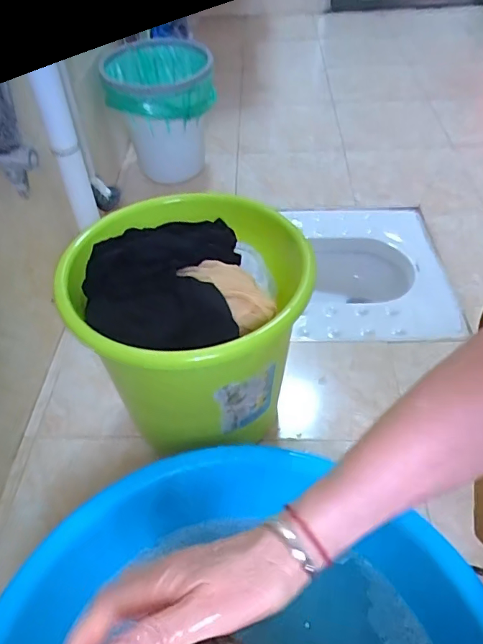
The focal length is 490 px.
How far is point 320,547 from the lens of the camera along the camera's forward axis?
11.42 inches

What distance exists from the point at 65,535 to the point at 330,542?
354 mm

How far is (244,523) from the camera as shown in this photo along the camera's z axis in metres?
0.627

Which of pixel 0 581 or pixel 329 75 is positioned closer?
pixel 0 581

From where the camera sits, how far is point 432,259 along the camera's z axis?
105.7 cm

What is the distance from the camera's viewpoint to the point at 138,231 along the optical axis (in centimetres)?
64.8

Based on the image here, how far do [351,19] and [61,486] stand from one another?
6.088 ft

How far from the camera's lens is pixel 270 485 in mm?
572

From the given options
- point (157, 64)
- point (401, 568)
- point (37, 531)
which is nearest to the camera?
point (401, 568)

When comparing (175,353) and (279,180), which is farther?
(279,180)

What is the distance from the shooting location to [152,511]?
0.581 metres

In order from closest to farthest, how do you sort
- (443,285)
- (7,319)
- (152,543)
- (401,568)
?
(401,568), (152,543), (7,319), (443,285)

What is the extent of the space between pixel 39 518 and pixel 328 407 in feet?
1.519

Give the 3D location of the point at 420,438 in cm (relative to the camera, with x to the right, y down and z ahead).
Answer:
(10.6, 6.9, 29.0)

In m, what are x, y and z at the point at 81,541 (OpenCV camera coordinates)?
(-0.177, 0.242, 0.538)

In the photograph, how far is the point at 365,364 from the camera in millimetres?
869

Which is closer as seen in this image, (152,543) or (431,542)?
(431,542)

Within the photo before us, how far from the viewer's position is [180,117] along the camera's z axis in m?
1.074

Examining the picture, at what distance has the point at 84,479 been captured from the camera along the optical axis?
739mm

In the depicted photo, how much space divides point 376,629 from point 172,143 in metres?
1.037

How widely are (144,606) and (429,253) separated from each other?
3.180 feet

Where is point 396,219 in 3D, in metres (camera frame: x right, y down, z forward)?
(0.360, -0.238, 1.132)

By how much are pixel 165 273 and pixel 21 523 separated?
41.8 centimetres
